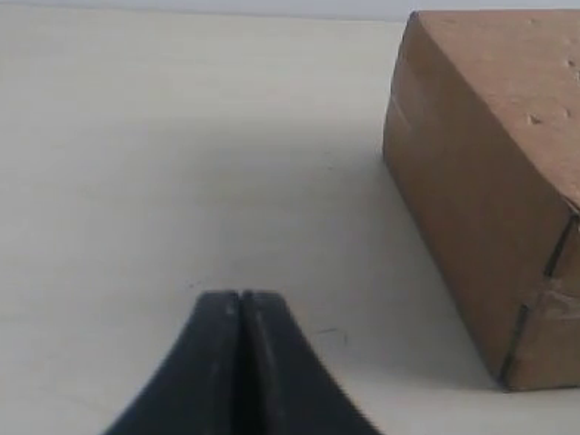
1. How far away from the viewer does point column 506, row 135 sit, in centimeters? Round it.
About 32 centimeters.
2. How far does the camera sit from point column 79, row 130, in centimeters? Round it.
Depth: 48 centimeters.
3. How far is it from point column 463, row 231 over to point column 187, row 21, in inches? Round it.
About 15 inches, straight-line.
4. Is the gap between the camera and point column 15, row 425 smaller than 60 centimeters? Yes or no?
Yes
